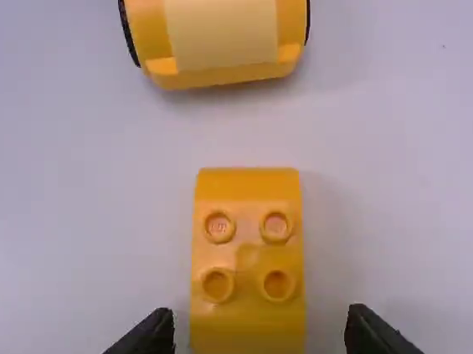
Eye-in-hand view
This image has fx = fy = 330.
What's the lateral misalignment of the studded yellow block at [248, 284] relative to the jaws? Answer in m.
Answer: 0.004 m left
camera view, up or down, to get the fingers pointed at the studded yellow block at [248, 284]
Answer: up
